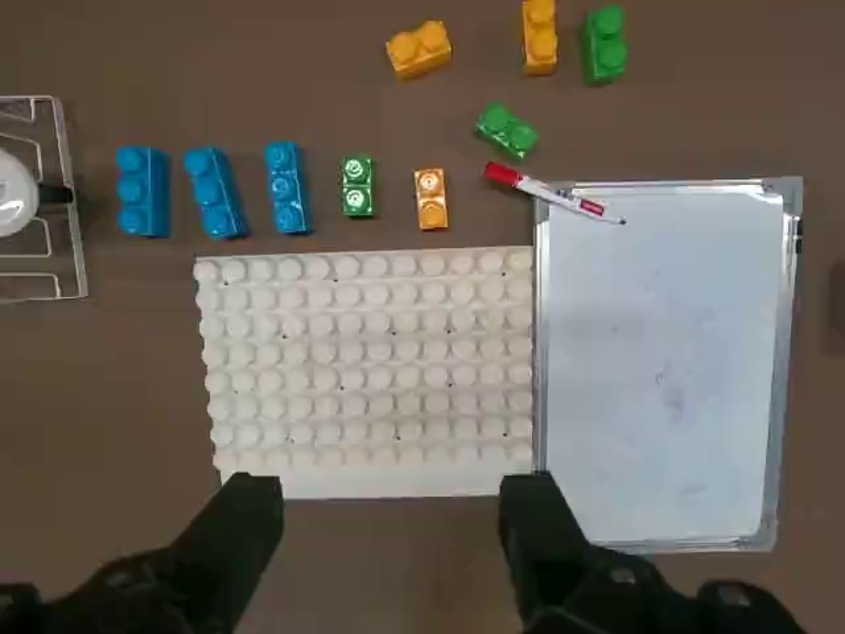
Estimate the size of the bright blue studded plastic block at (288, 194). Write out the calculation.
True size ~ 9.3 cm
Endpoints: (281, 143), (294, 233)
Size in pixels = sqrt((294 - 281)**2 + (233 - 143)**2) = 91 px
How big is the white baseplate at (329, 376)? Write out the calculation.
True size ~ 37.0 cm
Endpoints: (206, 381), (530, 369)
Size in pixels = sqrt((530 - 206)**2 + (381 - 369)**2) = 324 px
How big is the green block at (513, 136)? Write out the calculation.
True size ~ 6.2 cm
Endpoints: (482, 114), (531, 149)
Size in pixels = sqrt((531 - 482)**2 + (149 - 114)**2) = 60 px
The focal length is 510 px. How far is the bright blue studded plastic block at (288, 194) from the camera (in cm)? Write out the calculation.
Depth = focal length * true size / size in pixels = 510 * 9.3 / 91 = 52.1 cm
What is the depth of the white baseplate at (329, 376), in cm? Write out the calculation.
Depth = focal length * true size / size in pixels = 510 * 37.0 / 324 = 58.2 cm
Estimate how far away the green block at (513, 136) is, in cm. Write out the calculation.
Depth = focal length * true size / size in pixels = 510 * 6.2 / 60 = 52.7 cm
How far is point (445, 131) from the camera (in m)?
0.573
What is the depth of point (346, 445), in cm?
59.6
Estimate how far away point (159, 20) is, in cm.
56.2
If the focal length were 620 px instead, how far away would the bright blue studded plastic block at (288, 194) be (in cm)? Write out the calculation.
Depth = focal length * true size / size in pixels = 620 * 9.3 / 91 = 63.4 cm
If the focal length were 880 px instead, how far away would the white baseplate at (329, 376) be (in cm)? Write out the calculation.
Depth = focal length * true size / size in pixels = 880 * 37.0 / 324 = 100.5 cm
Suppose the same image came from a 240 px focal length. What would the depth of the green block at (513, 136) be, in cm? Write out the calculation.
Depth = focal length * true size / size in pixels = 240 * 6.2 / 60 = 24.8 cm
